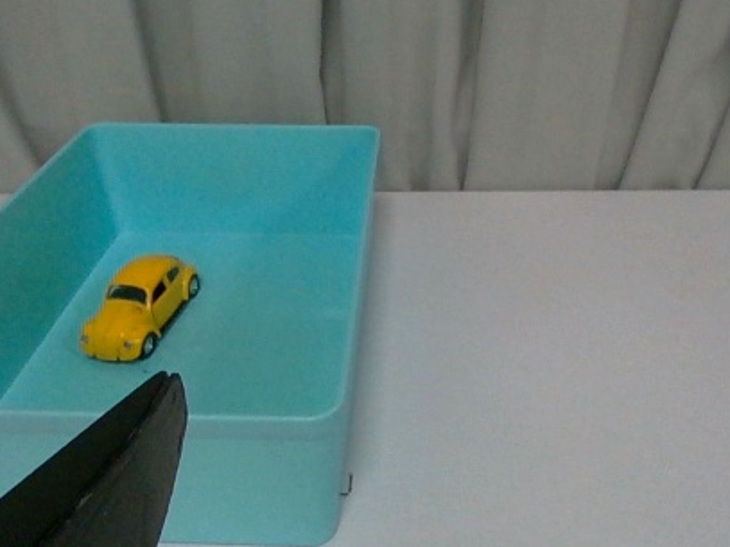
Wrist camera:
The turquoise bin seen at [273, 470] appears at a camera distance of 32 cm.
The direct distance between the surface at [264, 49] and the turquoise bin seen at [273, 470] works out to 37 cm.
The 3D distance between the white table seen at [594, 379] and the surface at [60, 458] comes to 43 cm.
